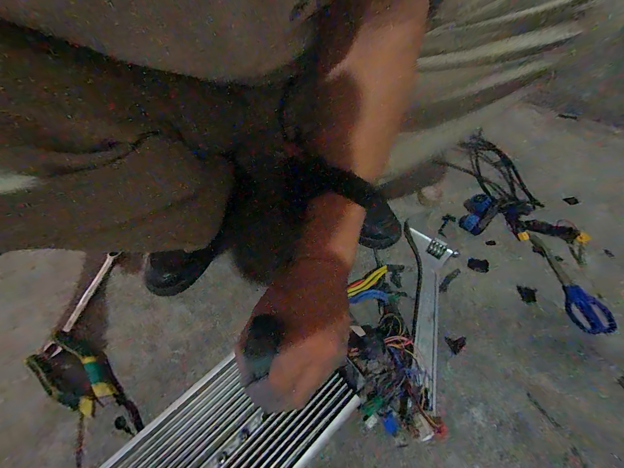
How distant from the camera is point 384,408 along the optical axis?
342 millimetres

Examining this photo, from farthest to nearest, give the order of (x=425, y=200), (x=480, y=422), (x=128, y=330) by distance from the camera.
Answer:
(x=425, y=200) → (x=128, y=330) → (x=480, y=422)

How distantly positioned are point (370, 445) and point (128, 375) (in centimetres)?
33.4

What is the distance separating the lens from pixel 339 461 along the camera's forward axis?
326 mm

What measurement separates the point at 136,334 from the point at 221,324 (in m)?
0.128

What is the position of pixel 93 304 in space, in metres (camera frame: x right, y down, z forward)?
(-0.344, 0.110, 0.427)

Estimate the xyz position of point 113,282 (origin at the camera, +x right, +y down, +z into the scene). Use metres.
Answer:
(-0.329, 0.081, 0.449)

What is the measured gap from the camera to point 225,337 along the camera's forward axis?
40.7 cm

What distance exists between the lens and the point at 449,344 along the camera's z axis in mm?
398

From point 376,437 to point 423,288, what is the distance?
0.724 feet

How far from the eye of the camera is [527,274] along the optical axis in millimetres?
461

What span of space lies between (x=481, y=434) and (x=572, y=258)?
1.104 feet

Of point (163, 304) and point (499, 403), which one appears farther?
point (163, 304)

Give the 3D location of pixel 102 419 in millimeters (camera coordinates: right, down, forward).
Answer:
(-262, 232, 339)

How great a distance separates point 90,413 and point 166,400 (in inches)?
3.49

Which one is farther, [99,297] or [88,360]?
[99,297]

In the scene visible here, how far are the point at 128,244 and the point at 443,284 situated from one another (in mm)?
541

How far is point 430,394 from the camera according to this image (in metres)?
0.348

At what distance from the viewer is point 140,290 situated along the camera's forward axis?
445mm

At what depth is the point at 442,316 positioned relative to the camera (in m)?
0.422

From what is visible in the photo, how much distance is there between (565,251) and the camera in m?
0.472

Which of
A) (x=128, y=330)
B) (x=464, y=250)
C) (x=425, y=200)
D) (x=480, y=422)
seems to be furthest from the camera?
(x=425, y=200)

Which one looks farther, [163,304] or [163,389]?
[163,304]
